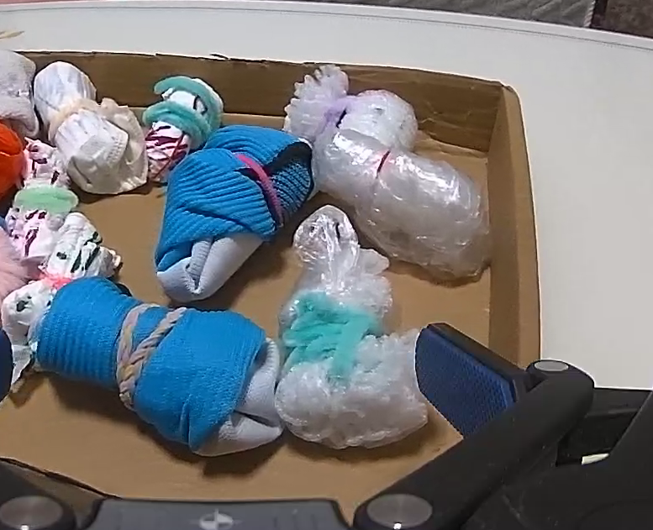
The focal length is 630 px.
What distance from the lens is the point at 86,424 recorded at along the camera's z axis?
0.227 meters

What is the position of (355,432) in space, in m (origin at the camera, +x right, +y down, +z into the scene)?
(0.011, 0.056, 0.205)

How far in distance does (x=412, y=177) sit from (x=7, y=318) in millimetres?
168

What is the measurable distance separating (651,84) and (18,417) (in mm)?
430

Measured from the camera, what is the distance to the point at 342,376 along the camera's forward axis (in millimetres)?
194

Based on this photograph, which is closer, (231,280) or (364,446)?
(364,446)

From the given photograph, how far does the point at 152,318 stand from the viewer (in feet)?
0.662

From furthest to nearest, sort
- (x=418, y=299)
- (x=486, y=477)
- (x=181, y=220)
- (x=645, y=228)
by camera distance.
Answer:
(x=645, y=228), (x=418, y=299), (x=181, y=220), (x=486, y=477)

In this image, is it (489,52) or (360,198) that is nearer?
(360,198)

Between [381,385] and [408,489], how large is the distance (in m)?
0.127

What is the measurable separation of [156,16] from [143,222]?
24.4cm

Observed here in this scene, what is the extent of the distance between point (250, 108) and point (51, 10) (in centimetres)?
28.9

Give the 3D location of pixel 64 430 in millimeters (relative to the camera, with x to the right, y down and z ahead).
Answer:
(-100, 68, 224)

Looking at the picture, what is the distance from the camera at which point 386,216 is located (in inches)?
9.96

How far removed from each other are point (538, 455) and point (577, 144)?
0.306 m

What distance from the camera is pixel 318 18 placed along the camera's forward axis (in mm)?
442

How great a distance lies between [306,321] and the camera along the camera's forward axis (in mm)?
210

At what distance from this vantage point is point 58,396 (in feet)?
0.767

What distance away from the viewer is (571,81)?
386 millimetres

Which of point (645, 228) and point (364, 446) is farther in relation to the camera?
point (645, 228)

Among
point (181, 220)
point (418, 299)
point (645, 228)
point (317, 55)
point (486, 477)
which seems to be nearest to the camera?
point (486, 477)

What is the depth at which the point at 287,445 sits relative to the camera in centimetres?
22.4

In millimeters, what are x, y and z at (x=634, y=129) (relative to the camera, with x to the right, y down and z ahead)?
(196, -77, 351)
